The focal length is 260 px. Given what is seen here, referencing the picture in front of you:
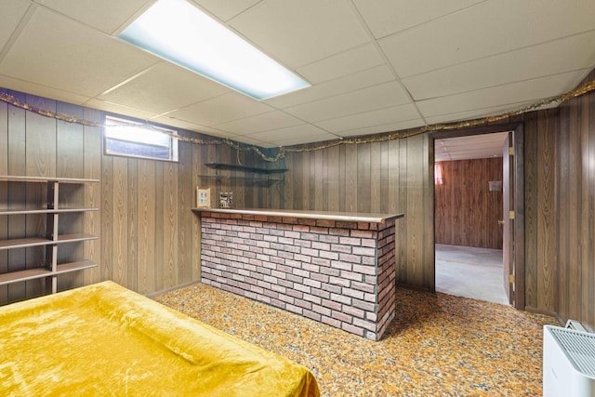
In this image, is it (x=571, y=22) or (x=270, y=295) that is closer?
(x=571, y=22)

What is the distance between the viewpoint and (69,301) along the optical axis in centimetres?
184

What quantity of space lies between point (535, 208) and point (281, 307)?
3.03 m

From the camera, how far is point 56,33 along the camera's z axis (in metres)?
1.49

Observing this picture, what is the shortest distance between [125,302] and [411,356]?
216 centimetres

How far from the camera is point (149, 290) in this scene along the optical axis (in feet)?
10.7

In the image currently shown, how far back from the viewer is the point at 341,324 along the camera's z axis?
8.29 feet

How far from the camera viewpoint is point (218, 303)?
10.3ft

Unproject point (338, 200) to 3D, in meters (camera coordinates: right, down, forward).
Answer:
(0.66, 0.03, 4.21)

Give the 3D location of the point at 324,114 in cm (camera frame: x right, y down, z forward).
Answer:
(31, -95, 298)

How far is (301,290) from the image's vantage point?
111 inches

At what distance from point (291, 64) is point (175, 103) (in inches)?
54.0

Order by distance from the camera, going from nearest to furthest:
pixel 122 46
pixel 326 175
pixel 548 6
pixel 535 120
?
1. pixel 548 6
2. pixel 122 46
3. pixel 535 120
4. pixel 326 175

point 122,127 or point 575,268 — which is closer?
point 575,268

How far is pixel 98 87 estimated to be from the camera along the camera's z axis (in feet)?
7.24

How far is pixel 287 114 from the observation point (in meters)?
2.97

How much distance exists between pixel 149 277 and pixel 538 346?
4057 mm

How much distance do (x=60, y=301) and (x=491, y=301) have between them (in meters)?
4.33

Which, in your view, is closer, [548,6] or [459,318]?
[548,6]

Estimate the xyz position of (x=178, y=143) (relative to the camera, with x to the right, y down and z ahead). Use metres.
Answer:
(-1.61, -0.74, 3.55)

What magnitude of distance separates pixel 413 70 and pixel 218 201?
3.16 m

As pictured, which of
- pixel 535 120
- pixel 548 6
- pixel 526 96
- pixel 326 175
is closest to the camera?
pixel 548 6

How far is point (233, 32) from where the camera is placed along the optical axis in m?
1.49
